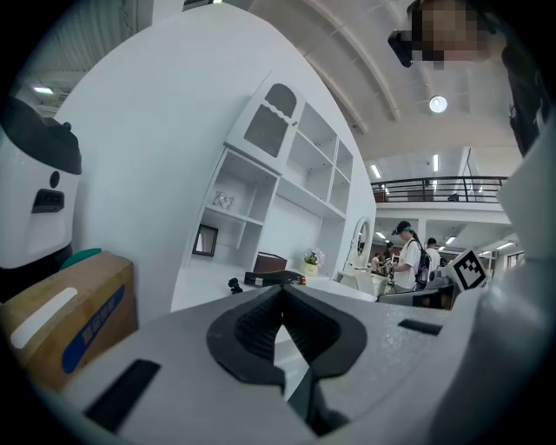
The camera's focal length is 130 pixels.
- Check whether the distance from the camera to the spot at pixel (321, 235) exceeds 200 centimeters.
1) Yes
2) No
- 2) No
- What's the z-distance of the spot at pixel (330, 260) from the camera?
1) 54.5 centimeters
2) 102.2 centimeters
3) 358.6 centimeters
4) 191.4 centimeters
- 2) 102.2 centimeters
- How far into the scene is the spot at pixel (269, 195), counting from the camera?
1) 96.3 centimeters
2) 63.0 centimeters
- 2) 63.0 centimeters
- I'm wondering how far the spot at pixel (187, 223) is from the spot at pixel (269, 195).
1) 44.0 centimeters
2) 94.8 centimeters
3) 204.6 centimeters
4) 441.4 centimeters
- 1) 44.0 centimeters
